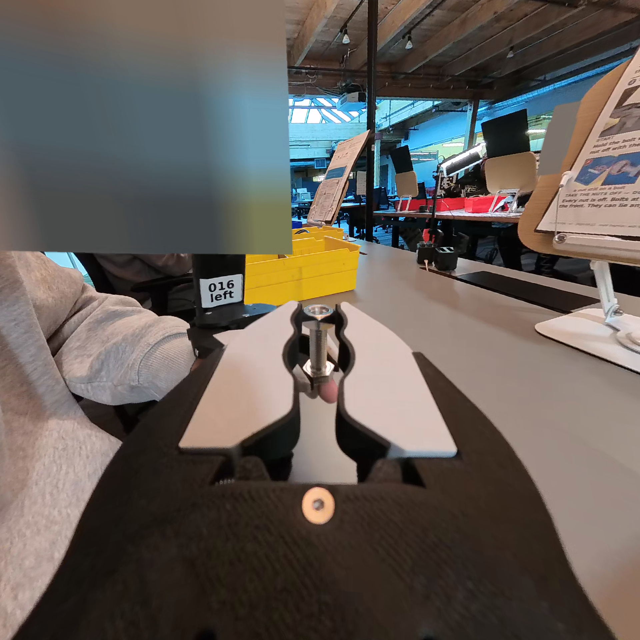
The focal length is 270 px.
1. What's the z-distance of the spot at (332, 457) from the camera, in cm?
The depth is 23.8 centimeters.
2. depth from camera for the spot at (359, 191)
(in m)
About 3.916 meters from the camera.
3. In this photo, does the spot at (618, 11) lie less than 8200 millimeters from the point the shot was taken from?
yes
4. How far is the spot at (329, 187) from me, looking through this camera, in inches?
It's about 53.9 inches away.
